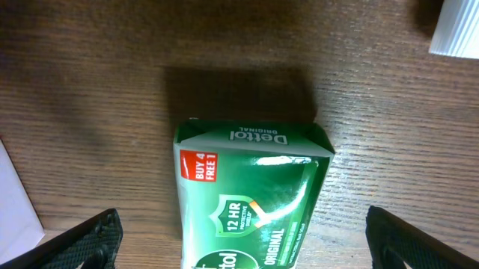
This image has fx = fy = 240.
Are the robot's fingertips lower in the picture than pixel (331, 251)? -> no
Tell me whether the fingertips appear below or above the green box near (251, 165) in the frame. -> below
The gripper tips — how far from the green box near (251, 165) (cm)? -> 2.8
